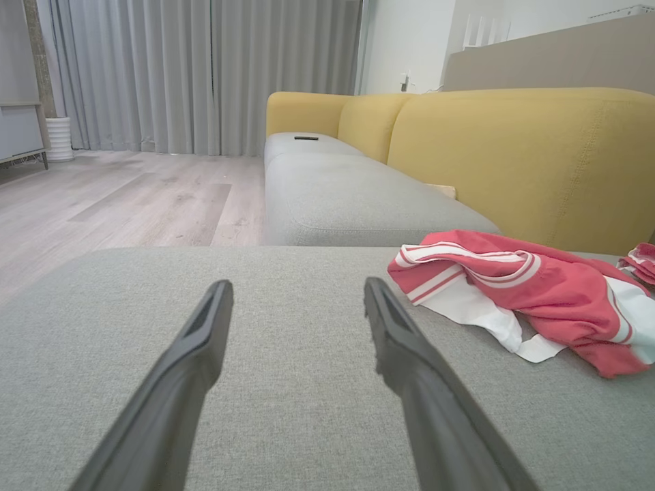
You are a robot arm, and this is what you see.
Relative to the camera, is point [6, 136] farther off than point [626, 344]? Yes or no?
Yes.

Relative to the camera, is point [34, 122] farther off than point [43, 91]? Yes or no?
No.

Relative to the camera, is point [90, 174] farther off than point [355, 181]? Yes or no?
Yes.

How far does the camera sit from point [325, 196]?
~0.91 m.

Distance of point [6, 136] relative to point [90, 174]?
~0.56 m.

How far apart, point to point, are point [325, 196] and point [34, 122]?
~2.71 m.

